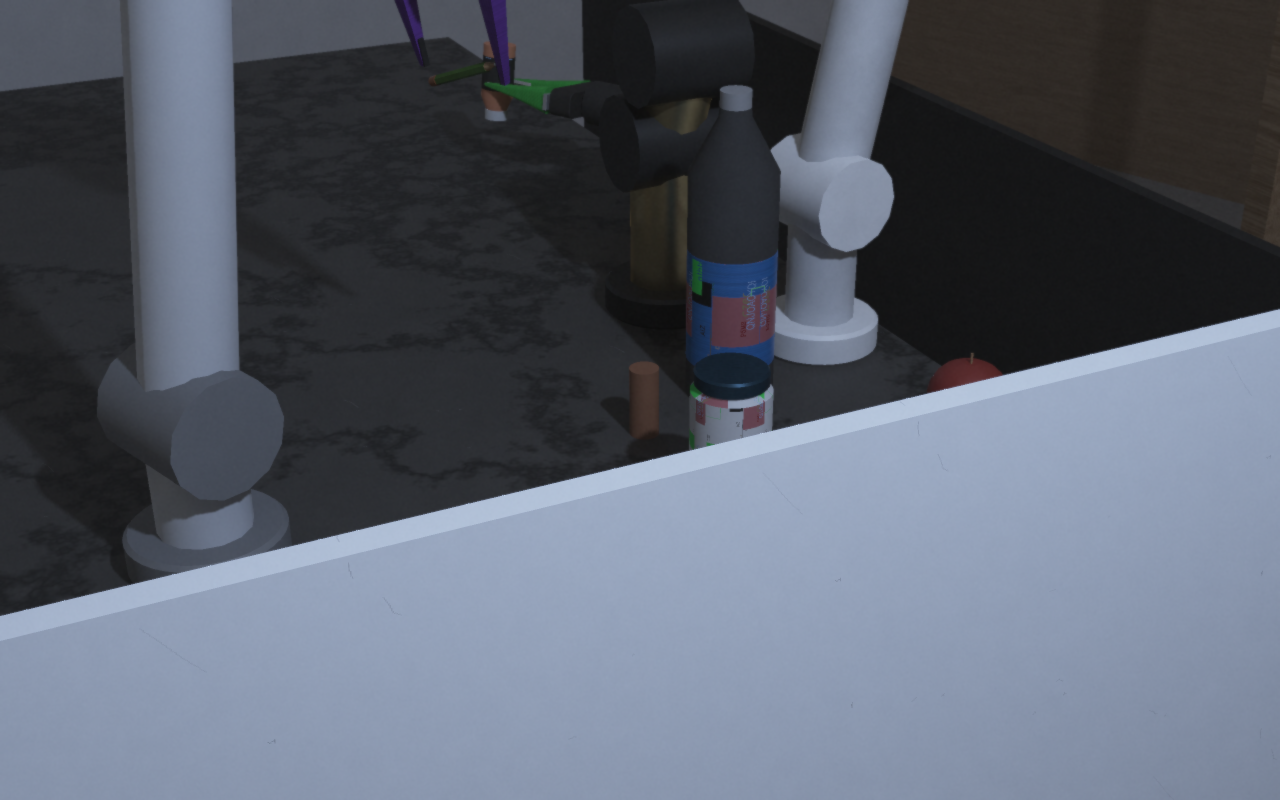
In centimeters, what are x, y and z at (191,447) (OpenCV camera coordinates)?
(-34.4, 3.6, 125.2)

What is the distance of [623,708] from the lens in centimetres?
89.2

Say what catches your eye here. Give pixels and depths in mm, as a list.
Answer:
- bottle [732, 238]: 1529 mm

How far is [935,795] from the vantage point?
1042mm

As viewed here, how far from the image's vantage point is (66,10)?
344.4 cm

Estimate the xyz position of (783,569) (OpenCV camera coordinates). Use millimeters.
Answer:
(79, 94, 902)

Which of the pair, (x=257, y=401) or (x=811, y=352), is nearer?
(x=257, y=401)

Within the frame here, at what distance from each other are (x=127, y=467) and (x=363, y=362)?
0.29 m

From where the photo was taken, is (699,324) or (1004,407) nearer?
(1004,407)

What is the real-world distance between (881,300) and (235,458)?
120.3 centimetres

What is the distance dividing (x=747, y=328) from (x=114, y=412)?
59.6 cm

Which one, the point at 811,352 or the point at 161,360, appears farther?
the point at 811,352

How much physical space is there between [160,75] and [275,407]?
277 millimetres

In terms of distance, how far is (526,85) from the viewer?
2.19 metres

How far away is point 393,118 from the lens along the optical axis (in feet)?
8.11

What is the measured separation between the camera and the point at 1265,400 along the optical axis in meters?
1.02

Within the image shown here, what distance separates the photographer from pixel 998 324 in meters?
2.04

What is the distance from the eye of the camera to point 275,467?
151.2 centimetres
